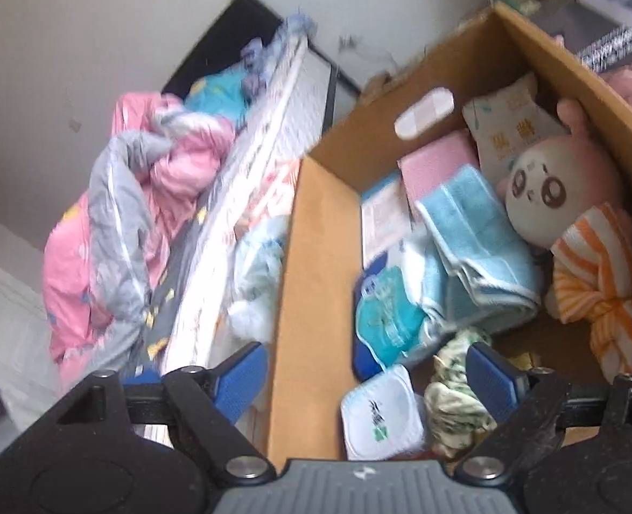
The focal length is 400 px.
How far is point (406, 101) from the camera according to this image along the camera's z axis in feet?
1.38

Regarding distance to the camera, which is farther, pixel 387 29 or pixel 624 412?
pixel 387 29

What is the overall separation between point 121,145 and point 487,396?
4.333 ft

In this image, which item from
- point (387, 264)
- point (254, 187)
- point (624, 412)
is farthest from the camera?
point (254, 187)

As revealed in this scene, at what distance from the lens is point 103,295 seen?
116.1 cm

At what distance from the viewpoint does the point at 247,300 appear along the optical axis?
0.43 meters

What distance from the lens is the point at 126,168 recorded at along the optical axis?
1156 mm

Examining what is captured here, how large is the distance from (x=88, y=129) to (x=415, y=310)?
9.351 ft

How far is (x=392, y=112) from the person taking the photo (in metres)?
0.43

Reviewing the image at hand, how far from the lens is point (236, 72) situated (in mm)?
1732

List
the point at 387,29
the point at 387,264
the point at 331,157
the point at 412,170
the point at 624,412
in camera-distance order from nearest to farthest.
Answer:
the point at 624,412 < the point at 387,264 < the point at 412,170 < the point at 331,157 < the point at 387,29

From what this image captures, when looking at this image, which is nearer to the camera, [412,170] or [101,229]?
[412,170]

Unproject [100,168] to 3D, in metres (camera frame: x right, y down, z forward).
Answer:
(-0.692, -0.274, 1.131)

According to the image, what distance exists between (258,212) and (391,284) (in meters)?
0.43

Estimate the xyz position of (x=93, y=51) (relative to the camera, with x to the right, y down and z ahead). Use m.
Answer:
(-1.420, -1.245, 1.976)

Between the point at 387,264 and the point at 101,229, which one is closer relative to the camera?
the point at 387,264

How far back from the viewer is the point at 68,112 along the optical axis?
7.522ft

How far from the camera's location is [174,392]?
86mm

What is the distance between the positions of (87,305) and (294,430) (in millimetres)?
1416

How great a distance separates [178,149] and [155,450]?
1407 millimetres

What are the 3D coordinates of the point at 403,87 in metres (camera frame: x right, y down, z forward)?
(0.093, -0.189, 0.411)

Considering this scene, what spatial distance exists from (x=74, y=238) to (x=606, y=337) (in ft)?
5.15

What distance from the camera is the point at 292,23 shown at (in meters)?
1.70
